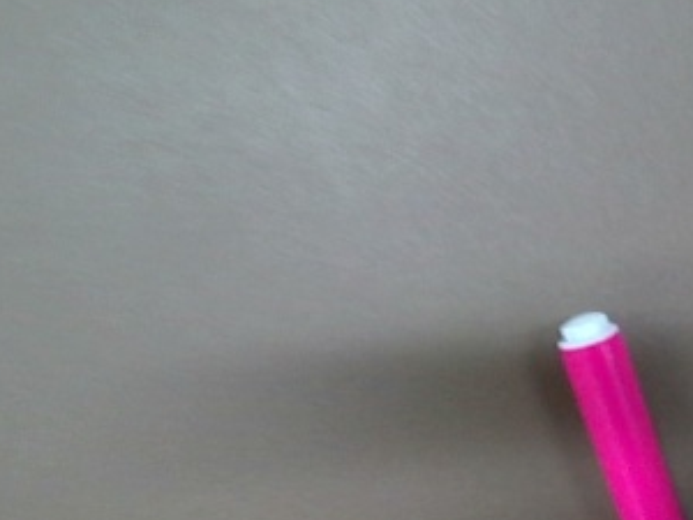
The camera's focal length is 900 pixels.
Q: In this picture, how far from the camera is the surface at (125, 26)? [millimeters] A rough figure will do.
A: 230
Q: What's the camera's distance to the surface at (333, 373)? [millimeters] A rough figure will do.
A: 230
Q: What distance separates the surface at (146, 329) from the camera? [millimeters] A rough figure will do.
A: 235
Q: the depth at the pink marker seen at (641, 509)? [millimeters] A rough figure will do.
A: 213
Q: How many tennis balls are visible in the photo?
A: None are visible
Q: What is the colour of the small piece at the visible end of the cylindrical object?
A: White
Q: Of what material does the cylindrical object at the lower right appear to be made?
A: It appears to be made of plastic.
